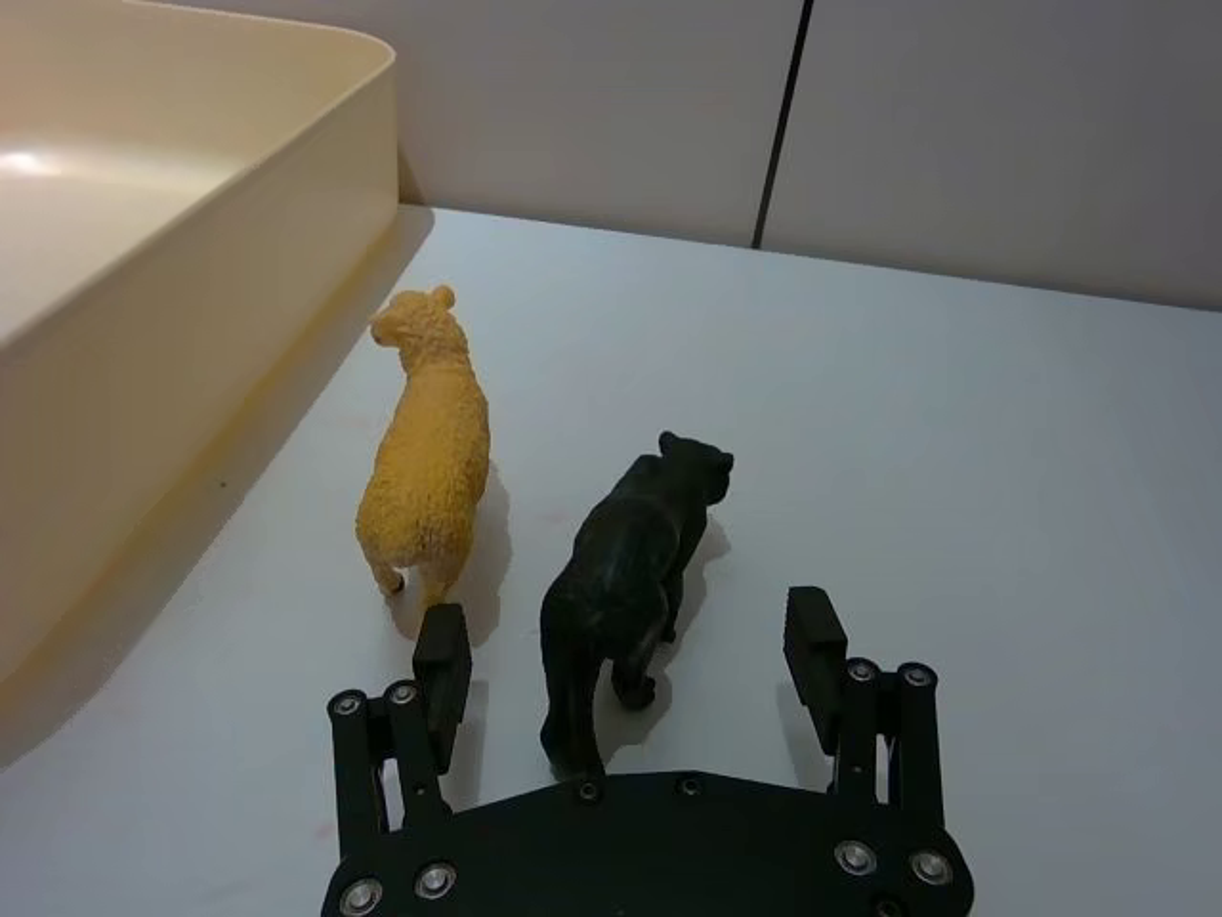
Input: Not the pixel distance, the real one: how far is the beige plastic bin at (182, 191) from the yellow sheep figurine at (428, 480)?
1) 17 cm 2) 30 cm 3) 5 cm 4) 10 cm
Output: 2
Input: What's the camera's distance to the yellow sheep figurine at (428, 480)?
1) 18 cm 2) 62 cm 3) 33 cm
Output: 1
